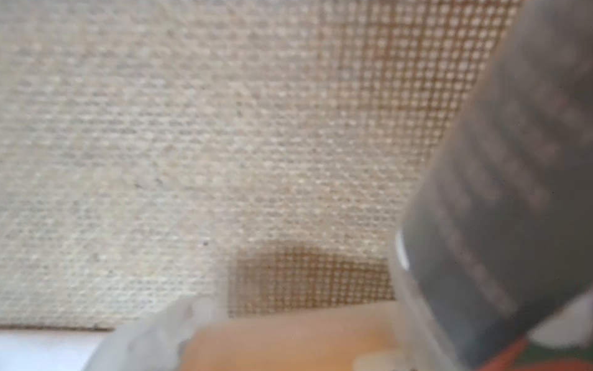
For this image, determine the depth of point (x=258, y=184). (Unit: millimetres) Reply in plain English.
Point (x=258, y=184) is at a depth of 91 millimetres.
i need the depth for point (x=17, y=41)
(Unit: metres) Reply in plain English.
From where the picture was taken, point (x=17, y=41) is about 0.082 metres away.
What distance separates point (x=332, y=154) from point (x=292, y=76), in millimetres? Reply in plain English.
The actual distance between point (x=332, y=154) and point (x=292, y=76) is close to 17 millimetres.
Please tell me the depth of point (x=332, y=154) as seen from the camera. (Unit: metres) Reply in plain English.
The estimated depth of point (x=332, y=154) from the camera is 0.088 metres.
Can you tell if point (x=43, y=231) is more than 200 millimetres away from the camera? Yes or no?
No.
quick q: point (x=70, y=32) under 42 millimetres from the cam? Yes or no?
No.
